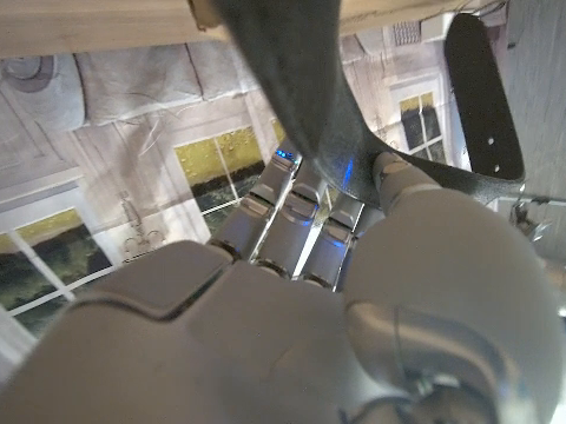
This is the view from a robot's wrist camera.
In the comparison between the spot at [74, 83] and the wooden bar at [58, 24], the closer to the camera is the wooden bar at [58, 24].
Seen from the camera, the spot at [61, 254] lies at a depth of 21.2 inches.
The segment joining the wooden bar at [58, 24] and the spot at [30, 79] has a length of 7.0 inches.
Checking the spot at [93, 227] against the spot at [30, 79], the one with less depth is the spot at [30, 79].
